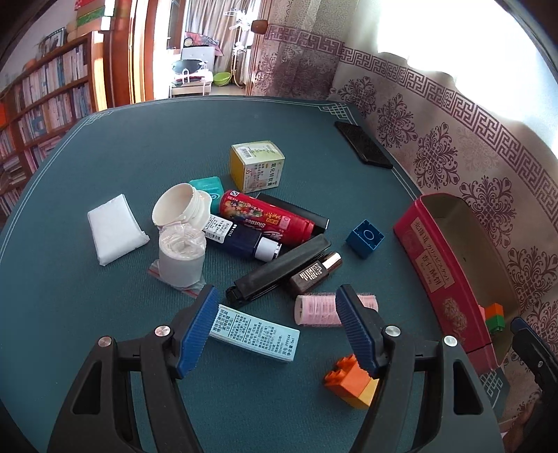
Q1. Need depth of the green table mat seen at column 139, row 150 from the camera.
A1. Approx. 276 mm.

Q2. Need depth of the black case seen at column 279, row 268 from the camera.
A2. Approx. 170 mm.

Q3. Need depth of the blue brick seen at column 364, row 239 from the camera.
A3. Approx. 217 mm.

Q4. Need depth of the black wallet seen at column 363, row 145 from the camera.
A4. Approx. 392 mm.

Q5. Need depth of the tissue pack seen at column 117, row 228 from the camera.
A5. Approx. 171 mm.

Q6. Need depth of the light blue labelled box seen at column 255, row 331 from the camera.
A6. Approx. 139 mm.

